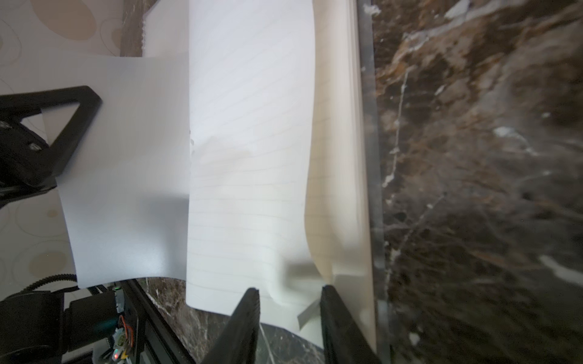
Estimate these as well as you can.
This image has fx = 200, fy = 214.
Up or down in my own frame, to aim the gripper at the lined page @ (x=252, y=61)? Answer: Up.
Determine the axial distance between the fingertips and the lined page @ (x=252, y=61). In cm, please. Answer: About 7.5cm.
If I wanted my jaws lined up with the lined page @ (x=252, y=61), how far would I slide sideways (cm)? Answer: Left 2.4cm.
